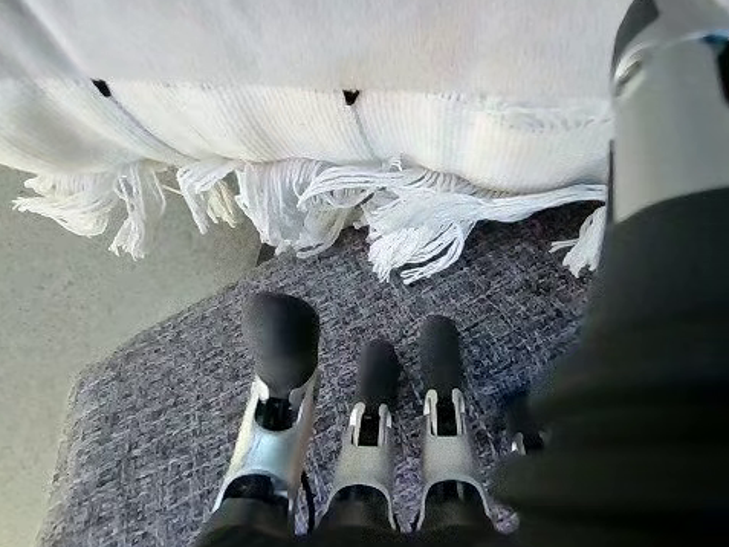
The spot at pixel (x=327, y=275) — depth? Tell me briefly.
Around 0.230 meters.

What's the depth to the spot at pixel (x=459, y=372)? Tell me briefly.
0.153 meters from the camera.

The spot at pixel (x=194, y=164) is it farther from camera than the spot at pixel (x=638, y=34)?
yes

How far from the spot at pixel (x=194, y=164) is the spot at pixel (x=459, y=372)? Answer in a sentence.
I get 0.152 meters.

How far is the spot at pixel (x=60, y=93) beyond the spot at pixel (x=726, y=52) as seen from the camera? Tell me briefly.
About 0.132 meters.

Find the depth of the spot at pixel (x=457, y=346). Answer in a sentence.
It's 0.162 meters away.

